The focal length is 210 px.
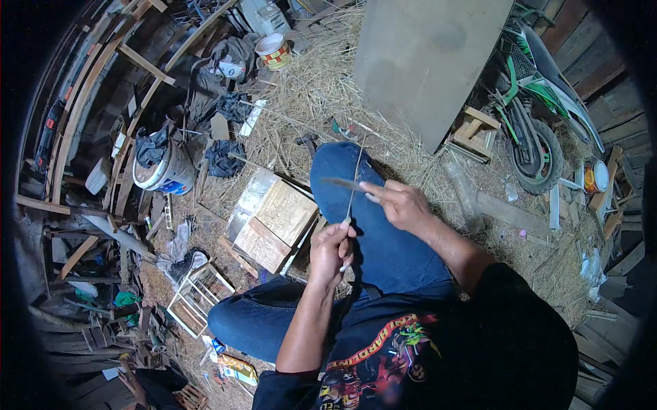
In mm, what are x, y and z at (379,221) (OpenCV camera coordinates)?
(83, 20, 404)

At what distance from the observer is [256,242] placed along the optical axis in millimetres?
702

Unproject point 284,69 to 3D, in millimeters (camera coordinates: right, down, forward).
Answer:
(-280, -758, 919)

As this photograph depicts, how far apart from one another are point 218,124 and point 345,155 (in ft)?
3.28

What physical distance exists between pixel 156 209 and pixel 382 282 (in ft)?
4.78

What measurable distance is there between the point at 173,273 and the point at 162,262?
14.7cm

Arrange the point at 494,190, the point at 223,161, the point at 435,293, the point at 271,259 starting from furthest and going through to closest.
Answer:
the point at 223,161, the point at 494,190, the point at 271,259, the point at 435,293

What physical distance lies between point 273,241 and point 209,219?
0.56 m

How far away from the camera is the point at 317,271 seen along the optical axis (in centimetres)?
35.7

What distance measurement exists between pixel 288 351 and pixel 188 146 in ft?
4.00

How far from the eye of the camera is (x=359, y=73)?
31.16 inches

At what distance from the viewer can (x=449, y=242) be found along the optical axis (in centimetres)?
35.1

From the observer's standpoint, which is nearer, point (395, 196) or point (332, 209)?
point (395, 196)

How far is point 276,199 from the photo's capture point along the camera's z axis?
0.73 metres

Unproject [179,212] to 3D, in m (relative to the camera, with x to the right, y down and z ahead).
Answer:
(-0.978, 0.010, 1.053)

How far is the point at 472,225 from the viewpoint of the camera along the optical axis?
78.9 cm

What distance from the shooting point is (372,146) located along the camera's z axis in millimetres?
922

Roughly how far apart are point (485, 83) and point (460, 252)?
1041 mm

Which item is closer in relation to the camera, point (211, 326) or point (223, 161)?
point (211, 326)

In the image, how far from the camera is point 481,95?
2.714 ft

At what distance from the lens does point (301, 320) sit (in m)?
0.35

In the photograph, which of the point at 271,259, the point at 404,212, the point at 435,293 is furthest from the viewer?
the point at 271,259

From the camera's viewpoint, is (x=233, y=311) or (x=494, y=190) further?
(x=494, y=190)
